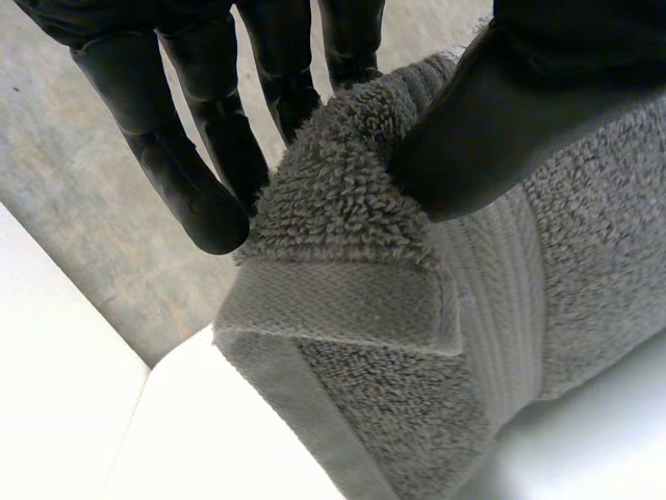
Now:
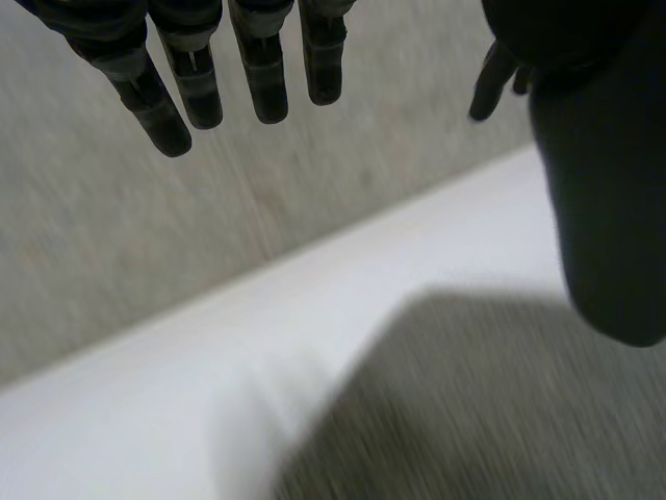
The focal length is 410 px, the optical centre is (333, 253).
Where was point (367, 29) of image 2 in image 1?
out of view
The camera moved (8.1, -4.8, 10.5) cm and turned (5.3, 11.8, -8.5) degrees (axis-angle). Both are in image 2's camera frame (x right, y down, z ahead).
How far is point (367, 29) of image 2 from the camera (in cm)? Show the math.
Match in image 1: out of view, so can't triangulate
Depth ≈ 68.8 cm
